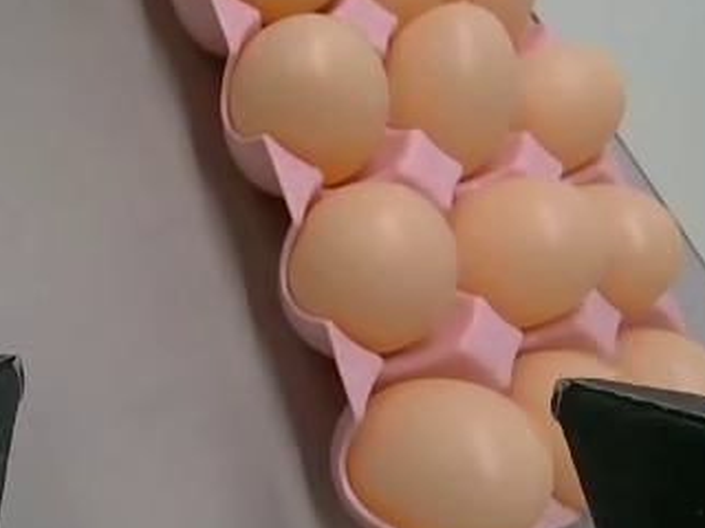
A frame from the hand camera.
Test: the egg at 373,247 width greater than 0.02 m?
Yes.
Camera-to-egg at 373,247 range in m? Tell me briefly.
About 0.193 m from the camera.
